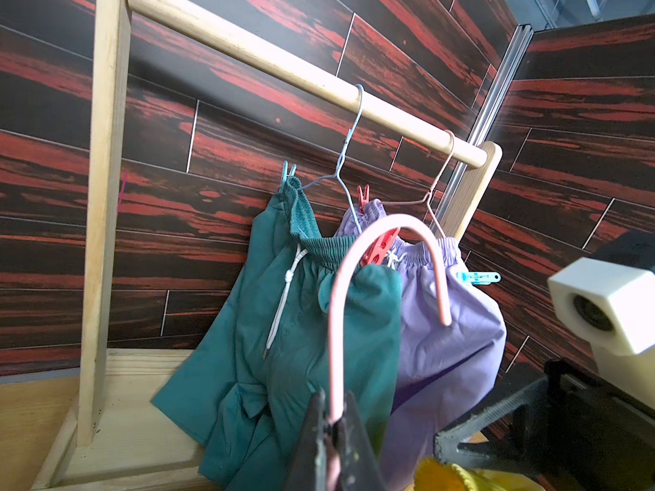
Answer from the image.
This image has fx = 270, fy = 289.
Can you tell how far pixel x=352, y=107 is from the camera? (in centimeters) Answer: ~35.6 cm
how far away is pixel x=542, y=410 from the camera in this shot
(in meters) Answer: ~0.163 m
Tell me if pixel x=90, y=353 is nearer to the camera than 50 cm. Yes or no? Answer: Yes
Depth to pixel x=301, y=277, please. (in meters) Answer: ~0.400 m
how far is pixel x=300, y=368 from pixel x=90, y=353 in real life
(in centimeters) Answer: ~27.2 cm
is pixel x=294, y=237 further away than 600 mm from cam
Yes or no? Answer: No
